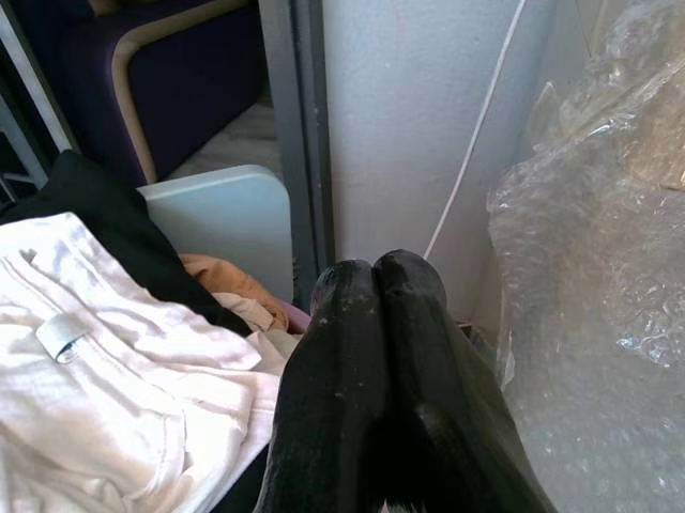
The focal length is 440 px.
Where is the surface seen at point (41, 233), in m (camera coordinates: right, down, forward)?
(-0.207, -0.015, 0.291)

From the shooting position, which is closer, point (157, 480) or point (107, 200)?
point (157, 480)

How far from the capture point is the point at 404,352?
65 millimetres

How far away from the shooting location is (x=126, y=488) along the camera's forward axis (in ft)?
0.694

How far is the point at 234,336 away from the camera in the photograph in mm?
276

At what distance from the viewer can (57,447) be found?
21.8 cm

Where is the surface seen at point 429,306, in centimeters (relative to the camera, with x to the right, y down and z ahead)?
(1.4, 0.9, 7.4)

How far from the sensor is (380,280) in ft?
0.277

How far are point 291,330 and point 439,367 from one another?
0.312 m

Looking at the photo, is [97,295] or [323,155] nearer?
[97,295]

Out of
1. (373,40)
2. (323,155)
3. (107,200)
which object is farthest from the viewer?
(323,155)

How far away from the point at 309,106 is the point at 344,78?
73 mm

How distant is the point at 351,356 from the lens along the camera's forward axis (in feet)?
0.207

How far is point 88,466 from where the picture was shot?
0.216 m

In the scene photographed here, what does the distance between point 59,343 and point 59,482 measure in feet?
0.247

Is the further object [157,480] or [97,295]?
[97,295]

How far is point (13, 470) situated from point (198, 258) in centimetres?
19.7

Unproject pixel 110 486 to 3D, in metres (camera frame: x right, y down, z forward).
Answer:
(-0.115, 0.113, 0.209)

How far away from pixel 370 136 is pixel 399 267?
0.702 m

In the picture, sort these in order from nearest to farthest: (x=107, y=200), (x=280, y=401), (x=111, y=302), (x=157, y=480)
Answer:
(x=280, y=401), (x=157, y=480), (x=111, y=302), (x=107, y=200)

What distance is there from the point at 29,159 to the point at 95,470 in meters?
0.967

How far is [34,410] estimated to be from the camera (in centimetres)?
22.5

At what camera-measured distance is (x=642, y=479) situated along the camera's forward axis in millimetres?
153
